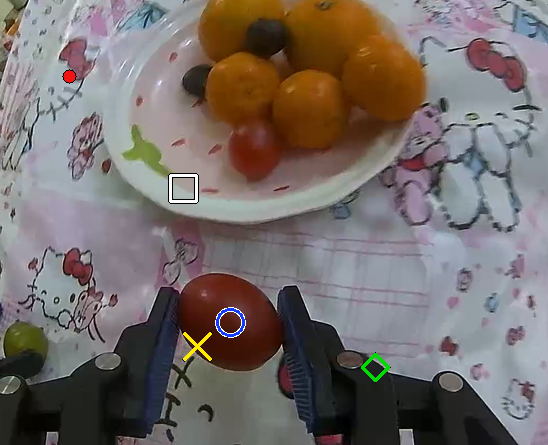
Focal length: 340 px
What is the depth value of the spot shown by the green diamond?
About 7.8 cm
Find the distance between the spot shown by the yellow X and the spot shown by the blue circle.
About 1.6 cm
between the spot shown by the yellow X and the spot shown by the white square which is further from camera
The spot shown by the white square
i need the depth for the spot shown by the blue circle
About 10.5 cm
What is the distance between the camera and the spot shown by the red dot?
About 23.1 cm
